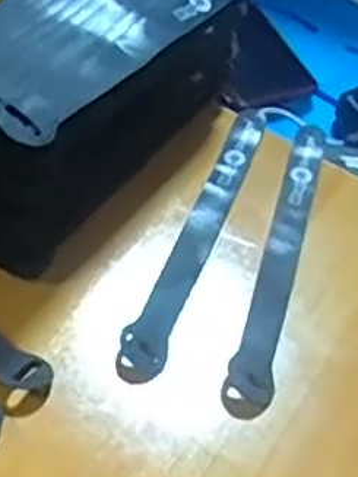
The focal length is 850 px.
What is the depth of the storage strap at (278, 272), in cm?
46.8
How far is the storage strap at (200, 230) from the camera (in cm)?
47.0
